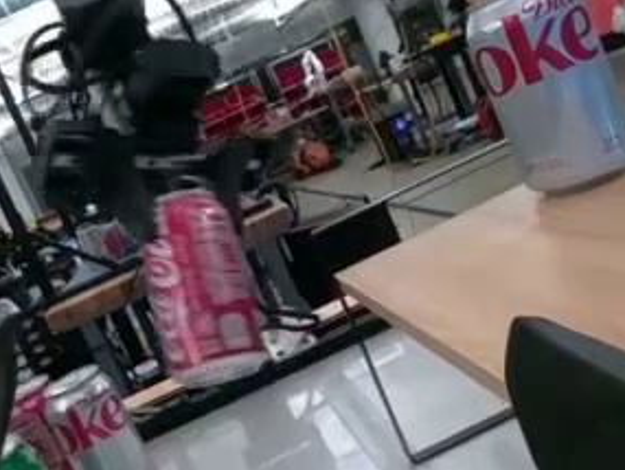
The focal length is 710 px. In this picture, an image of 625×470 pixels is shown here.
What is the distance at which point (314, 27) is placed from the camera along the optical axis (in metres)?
5.159

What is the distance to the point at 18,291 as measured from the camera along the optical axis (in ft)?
7.163

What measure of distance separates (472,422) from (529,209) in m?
0.178

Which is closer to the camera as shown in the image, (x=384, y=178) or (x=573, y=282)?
(x=573, y=282)

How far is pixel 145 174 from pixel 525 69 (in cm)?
25.5

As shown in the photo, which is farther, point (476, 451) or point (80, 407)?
point (80, 407)

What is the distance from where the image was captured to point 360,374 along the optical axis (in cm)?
71.7

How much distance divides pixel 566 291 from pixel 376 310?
111 mm

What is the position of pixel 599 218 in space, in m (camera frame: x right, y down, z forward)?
(0.150, -0.009, 0.406)

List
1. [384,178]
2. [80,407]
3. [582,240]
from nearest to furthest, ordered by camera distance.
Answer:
[582,240], [80,407], [384,178]

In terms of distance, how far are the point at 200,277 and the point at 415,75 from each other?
4882mm

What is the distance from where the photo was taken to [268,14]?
5.134 metres

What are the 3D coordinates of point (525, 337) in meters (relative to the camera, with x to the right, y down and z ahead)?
(0.032, 0.015, 0.114)

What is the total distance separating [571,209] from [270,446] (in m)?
0.344

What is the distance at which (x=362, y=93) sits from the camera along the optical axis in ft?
16.615

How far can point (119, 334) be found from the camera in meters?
2.254

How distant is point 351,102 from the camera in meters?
5.080

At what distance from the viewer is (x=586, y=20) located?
16.70 inches

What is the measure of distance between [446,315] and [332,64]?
485.3 centimetres

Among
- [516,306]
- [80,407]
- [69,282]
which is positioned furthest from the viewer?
[69,282]

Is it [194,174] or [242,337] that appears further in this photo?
[194,174]

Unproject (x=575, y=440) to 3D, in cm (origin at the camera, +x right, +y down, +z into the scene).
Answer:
(3.4, 2.7, 10.0)

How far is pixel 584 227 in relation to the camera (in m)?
0.401
